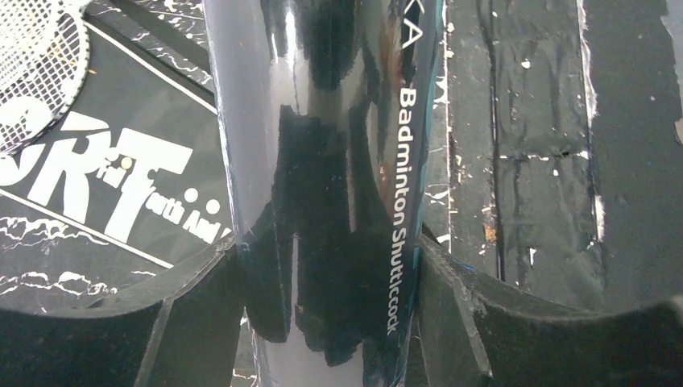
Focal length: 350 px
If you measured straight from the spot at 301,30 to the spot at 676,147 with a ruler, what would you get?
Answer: Roughly 29.1 centimetres.
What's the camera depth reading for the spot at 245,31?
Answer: Roughly 7.9 centimetres.
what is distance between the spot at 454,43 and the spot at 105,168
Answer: Roughly 34.9 centimetres.
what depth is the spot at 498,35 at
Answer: Roughly 28.8 centimetres.
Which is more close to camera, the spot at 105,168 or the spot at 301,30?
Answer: The spot at 301,30.
